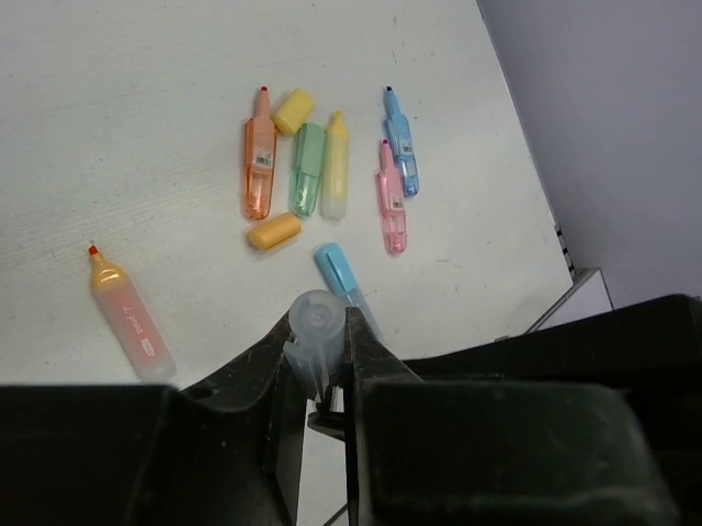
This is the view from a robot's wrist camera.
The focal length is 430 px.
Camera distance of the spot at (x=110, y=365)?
About 29.3 cm.
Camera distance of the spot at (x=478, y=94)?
About 54.5 cm.
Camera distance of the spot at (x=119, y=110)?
About 31.0 cm.
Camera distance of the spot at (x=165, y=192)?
About 32.3 cm.
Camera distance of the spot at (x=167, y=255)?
About 32.0 cm.
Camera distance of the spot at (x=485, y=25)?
About 56.9 cm.
